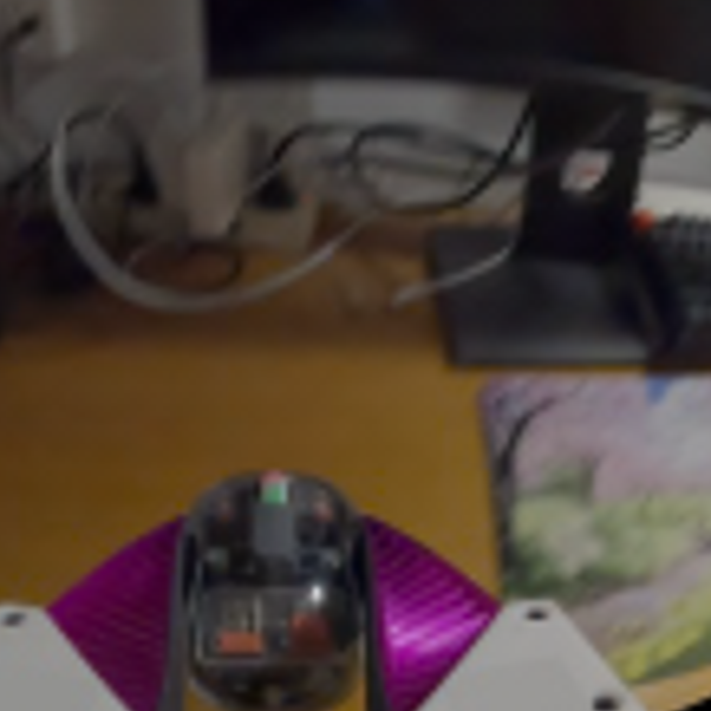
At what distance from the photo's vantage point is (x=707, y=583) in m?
0.25

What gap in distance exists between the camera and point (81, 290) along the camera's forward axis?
436mm

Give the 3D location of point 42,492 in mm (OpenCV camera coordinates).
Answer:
(-175, 82, 284)

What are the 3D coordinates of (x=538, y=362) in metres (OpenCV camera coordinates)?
(0.128, 0.006, 0.384)

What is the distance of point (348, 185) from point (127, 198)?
0.21 metres

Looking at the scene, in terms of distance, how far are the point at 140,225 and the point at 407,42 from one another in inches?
12.51

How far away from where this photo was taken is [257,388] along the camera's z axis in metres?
0.36

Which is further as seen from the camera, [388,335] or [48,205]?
[48,205]

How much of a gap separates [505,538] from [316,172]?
376mm

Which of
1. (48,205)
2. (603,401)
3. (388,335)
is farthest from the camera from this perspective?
(48,205)

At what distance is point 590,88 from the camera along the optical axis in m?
0.29

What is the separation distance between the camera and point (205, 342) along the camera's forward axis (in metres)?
0.40

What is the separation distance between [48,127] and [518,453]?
0.56 meters

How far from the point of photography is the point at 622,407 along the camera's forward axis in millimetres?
357

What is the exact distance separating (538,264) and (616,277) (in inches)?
2.87

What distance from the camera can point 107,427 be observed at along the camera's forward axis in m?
0.33

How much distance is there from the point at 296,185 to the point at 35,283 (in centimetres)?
25.3

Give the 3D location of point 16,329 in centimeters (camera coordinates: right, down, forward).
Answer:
(-26.4, -1.7, 39.1)

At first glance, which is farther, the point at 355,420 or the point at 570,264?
the point at 570,264

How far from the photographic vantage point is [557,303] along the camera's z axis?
43.2cm

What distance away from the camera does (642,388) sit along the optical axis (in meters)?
0.37

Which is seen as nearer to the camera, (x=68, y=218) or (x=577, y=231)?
(x=68, y=218)

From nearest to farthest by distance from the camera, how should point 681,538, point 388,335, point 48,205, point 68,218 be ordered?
point 681,538
point 68,218
point 388,335
point 48,205
